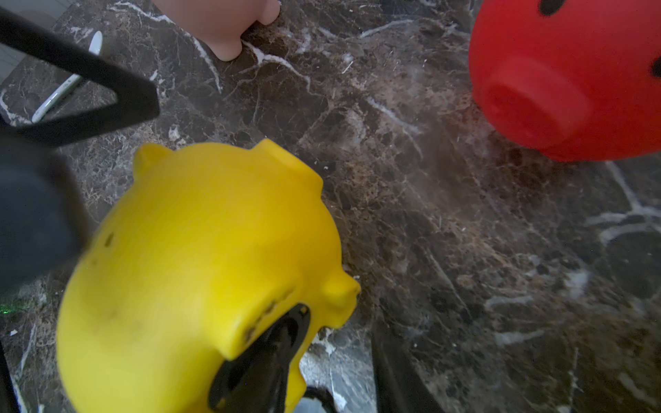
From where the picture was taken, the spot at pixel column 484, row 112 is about 4 inches away.
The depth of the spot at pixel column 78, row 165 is 9 inches.
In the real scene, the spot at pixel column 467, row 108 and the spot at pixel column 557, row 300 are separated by 5 inches, point to point.
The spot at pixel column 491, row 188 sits 6 inches from the camera.
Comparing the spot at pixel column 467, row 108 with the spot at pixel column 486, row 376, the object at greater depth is the spot at pixel column 467, row 108.
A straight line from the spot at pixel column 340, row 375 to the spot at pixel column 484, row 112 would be 6 inches long.
